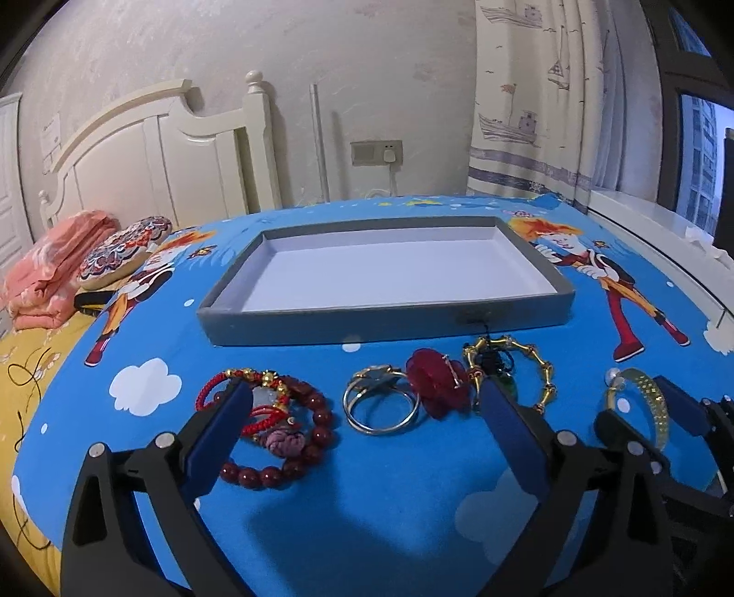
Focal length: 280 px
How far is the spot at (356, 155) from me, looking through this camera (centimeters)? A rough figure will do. approximately 88 centimeters
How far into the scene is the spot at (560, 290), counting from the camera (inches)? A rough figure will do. approximately 8 inches
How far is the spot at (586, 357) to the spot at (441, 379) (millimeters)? approximately 131 millimeters
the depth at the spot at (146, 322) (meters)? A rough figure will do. approximately 0.24 meters
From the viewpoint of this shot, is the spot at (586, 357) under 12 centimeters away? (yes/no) no
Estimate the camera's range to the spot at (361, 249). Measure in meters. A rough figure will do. approximately 0.32 meters
